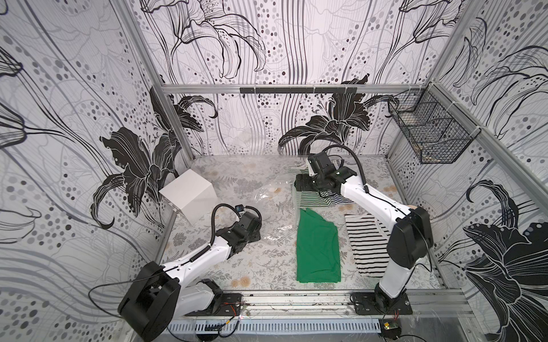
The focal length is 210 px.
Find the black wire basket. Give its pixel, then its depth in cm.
(434, 124), 91.8 cm
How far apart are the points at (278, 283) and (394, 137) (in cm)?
98.2
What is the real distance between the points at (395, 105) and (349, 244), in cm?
70.9
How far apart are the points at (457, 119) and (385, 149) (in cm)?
48.8
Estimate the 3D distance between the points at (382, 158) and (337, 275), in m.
0.757
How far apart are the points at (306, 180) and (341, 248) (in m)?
0.347
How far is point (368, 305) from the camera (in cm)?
74.3
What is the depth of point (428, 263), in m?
0.843
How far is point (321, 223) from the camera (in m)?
0.934
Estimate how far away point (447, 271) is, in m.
0.845
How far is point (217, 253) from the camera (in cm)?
54.7
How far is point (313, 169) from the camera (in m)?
0.711
